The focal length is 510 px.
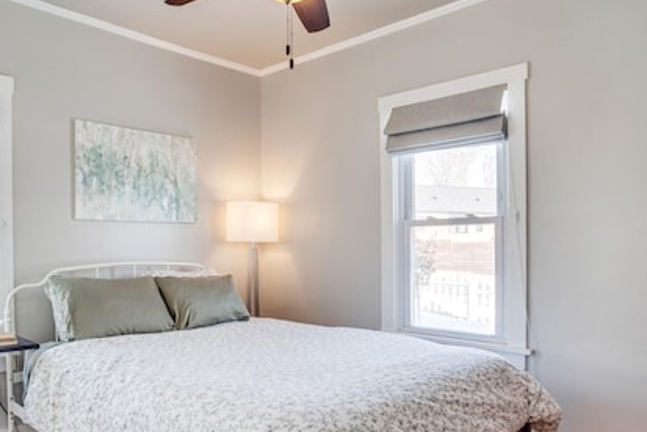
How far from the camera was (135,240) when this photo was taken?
3.54 metres

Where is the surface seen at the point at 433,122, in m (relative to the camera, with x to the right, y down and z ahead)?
(0.68, -0.59, 3.46)

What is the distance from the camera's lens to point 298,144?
4.29 m

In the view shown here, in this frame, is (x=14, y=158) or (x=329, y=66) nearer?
(x=14, y=158)

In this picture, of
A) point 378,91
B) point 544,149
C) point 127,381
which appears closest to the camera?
point 127,381

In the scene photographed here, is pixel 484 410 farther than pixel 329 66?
No

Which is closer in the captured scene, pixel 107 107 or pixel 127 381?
pixel 127 381

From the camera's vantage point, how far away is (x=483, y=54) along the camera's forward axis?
3.41m

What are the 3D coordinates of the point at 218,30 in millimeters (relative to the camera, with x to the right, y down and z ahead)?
(-752, -1303, 3652)

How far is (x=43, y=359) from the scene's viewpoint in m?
2.49

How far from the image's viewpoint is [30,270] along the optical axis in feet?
9.75

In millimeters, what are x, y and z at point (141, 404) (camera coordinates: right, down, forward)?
(-701, 728, 1869)

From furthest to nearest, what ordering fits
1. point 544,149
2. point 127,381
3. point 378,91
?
point 378,91 > point 544,149 > point 127,381

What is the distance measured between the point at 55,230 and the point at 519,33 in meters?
3.07

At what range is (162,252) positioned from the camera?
3.69 m

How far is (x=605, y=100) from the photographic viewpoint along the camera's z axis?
2.99 meters

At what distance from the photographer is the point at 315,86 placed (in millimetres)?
4184

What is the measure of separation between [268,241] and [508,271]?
1839 mm

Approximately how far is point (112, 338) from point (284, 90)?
260 centimetres

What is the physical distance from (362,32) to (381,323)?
2088 millimetres

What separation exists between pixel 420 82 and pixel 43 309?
289 centimetres

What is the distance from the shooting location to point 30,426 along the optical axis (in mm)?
2679

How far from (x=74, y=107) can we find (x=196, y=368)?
211 centimetres
